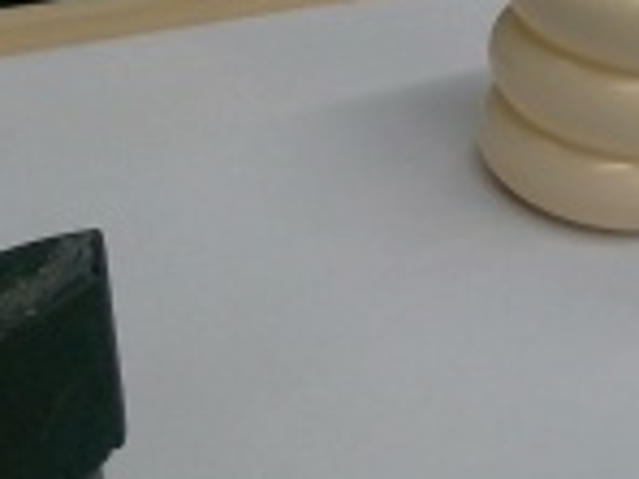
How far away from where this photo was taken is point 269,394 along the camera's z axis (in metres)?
0.270

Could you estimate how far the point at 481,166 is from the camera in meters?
0.372

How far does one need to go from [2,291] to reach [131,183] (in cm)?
27.5

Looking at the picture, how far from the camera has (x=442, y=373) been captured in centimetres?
27.9

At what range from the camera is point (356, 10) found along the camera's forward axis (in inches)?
19.18

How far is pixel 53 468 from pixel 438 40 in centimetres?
40.8

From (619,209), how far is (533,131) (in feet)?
0.137

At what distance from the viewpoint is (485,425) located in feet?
0.862

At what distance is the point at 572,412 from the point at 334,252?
0.099 m

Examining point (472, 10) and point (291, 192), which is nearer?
point (291, 192)

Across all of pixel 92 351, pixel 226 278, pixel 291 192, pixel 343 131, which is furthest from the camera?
pixel 343 131

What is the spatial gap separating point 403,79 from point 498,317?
0.536 feet

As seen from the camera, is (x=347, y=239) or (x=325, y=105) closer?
(x=347, y=239)

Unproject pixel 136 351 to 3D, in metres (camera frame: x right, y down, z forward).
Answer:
(-0.051, 0.032, 0.282)

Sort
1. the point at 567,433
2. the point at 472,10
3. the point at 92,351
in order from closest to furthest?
the point at 92,351, the point at 567,433, the point at 472,10

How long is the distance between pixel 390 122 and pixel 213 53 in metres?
0.093

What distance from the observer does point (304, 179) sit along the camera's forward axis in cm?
35.8

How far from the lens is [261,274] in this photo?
31.2 cm

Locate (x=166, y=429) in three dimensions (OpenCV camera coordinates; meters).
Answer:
(-0.039, 0.050, 0.260)

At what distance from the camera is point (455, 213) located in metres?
0.344

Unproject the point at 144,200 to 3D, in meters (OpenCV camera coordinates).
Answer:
(-0.059, -0.014, 0.342)

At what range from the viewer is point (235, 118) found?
0.390 metres

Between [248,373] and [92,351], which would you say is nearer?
[92,351]
